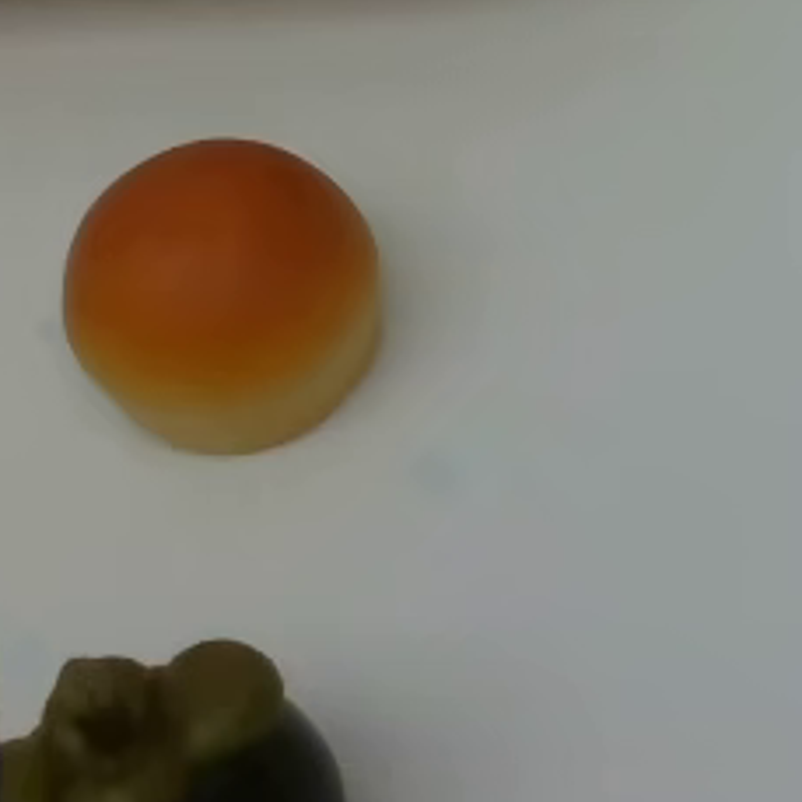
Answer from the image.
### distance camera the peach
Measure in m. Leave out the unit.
0.428

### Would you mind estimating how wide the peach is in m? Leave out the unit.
0.067

